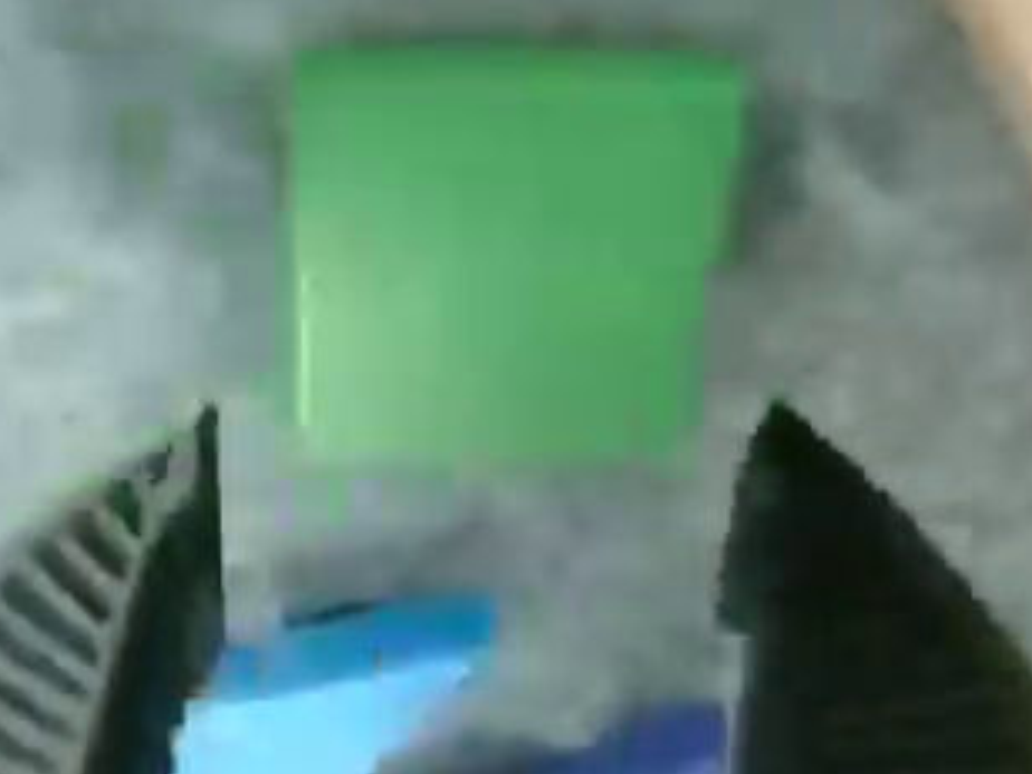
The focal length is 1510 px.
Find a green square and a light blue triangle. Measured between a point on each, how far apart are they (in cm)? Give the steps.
Green square: at (514, 249), depth: about 12.4 cm
Light blue triangle: at (319, 718), depth: about 14.3 cm
Difference in the image plane: about 4.7 cm
Depth difference = 14.3 - 12.4 = 1.9 cm
Distance = sqrt(difference in the image plane^2 + depth difference^2) = sqrt(4.7^2 + 1.9^2) = 5.1 cm
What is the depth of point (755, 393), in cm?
13.6
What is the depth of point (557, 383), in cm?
13.0
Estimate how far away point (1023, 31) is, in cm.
11.8
